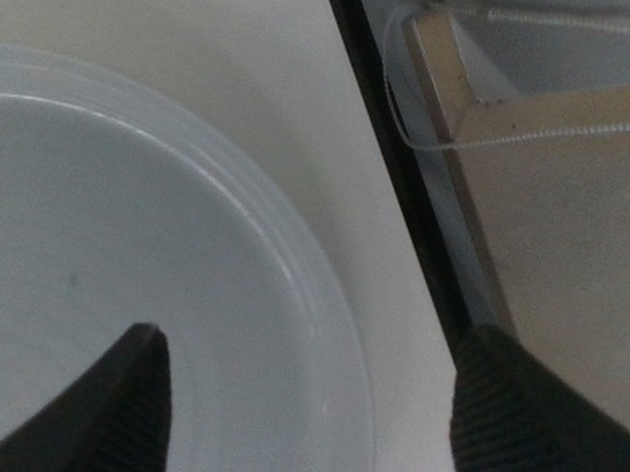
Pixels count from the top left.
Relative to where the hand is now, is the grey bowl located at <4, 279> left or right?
Should be left.
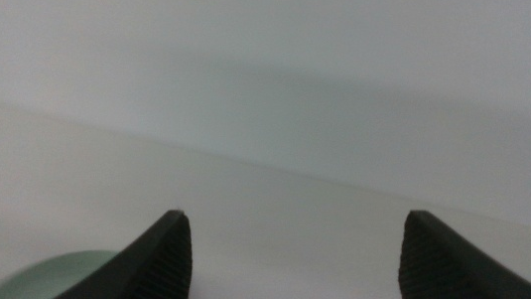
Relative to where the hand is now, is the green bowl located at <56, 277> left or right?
Should be left.
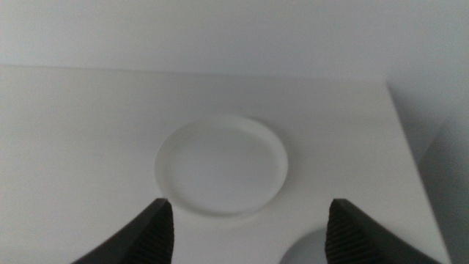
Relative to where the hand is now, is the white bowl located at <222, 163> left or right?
Should be left.
